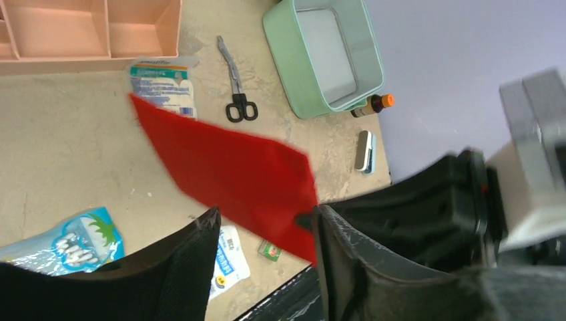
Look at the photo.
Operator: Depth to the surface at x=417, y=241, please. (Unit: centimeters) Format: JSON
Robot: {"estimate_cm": 16.7}
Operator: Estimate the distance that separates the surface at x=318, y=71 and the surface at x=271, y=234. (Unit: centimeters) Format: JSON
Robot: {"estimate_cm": 46.1}
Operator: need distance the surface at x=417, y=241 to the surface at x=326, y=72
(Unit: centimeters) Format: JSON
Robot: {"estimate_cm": 53.7}
